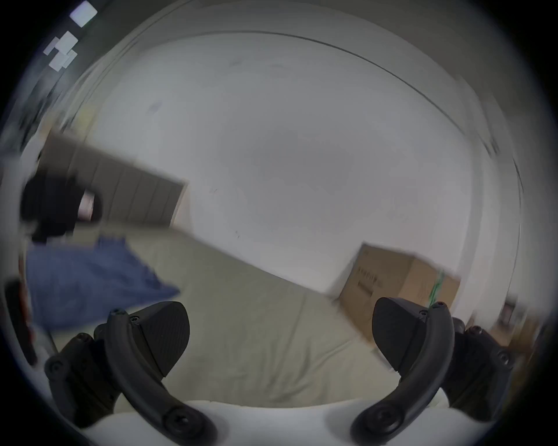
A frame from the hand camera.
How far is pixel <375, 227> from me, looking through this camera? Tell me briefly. The camera sees pixel <375, 227> at a depth of 44.8 inches.
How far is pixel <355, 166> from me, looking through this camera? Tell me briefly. The camera sees pixel <355, 166> at a depth of 45.2 inches.
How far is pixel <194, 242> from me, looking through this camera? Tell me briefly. The camera sees pixel <194, 242> at a depth of 45.5 inches.
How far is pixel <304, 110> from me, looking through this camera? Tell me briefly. The camera sees pixel <304, 110> at a depth of 47.1 inches.
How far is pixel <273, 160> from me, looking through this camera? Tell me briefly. The camera sees pixel <273, 160> at a depth of 47.6 inches.
